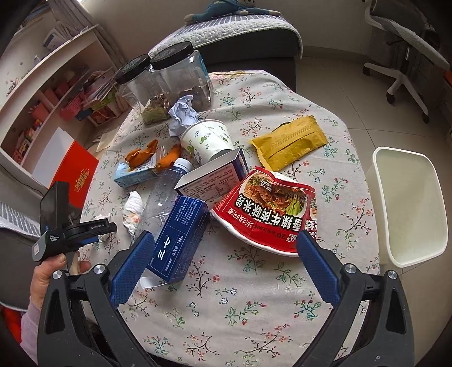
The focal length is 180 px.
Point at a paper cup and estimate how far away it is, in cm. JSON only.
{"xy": [206, 139], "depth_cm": 25.3}
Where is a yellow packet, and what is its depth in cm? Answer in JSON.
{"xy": [297, 138], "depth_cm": 25.3}
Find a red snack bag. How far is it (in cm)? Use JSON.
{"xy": [265, 211], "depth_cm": 19.0}
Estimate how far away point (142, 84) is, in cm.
29.2
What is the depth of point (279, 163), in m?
0.256
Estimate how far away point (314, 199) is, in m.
0.199
